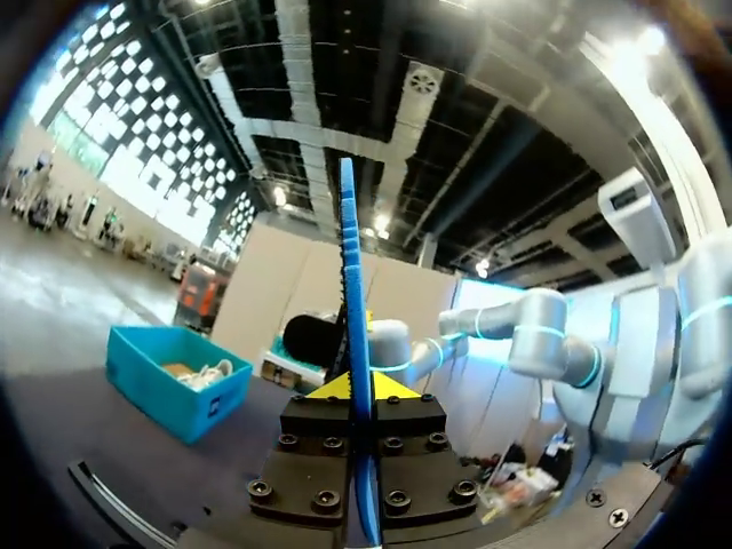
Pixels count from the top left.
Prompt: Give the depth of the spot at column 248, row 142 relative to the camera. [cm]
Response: That's 569.5 centimeters.

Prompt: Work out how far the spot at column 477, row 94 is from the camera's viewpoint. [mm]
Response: 3190 millimeters from the camera.

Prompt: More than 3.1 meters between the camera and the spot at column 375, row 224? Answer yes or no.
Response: Yes.

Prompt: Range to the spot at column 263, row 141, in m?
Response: 5.959 meters or so.

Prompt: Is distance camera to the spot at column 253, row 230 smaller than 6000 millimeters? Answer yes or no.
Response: Yes.

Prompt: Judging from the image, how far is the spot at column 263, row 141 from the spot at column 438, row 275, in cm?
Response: Somewhere around 666.6 centimeters.

